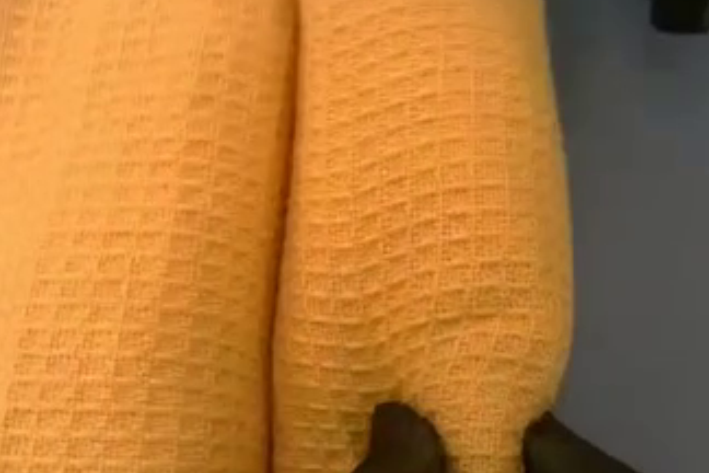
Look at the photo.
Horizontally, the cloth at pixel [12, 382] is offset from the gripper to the left.
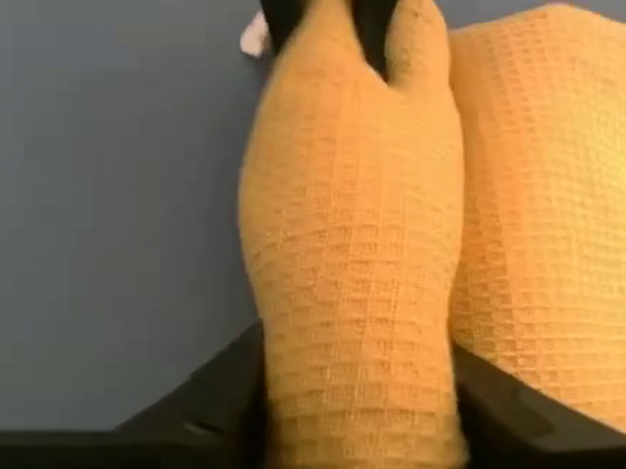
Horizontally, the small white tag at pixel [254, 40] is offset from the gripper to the left.
